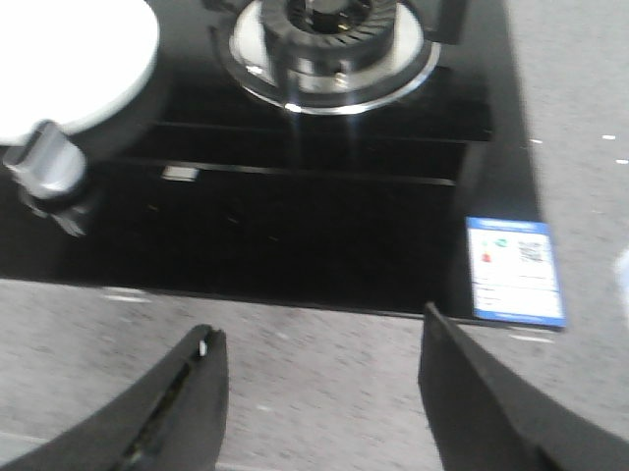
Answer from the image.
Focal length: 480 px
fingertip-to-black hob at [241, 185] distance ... 22.2 cm
